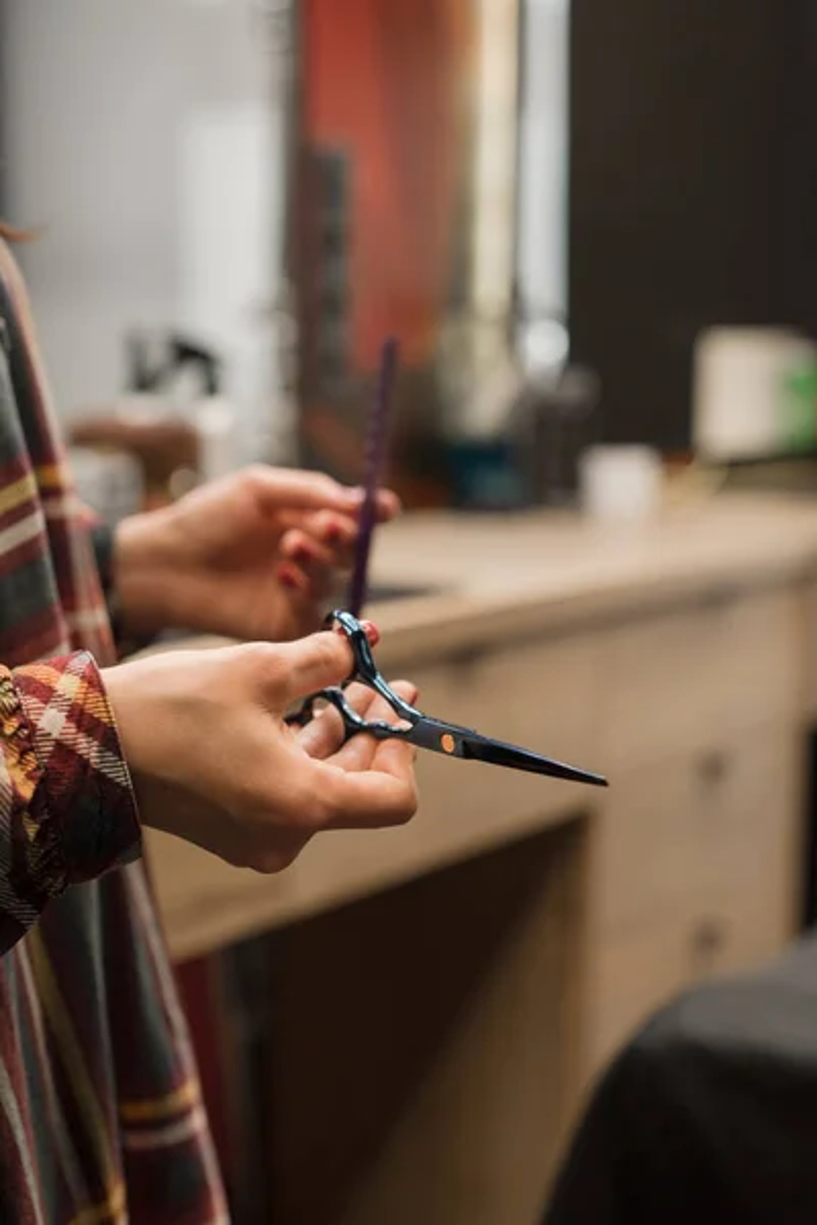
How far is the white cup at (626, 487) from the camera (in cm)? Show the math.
Edges: (579, 481), (663, 481)
Actual size ≈ 12.1 cm
Size in the image = 663 − 579 = 84 px
Focal length ≈ 1650 px
Depth = focal length × actual size ÷ size in the image = 1650 × 12.1 ÷ 84 = 237.7 cm
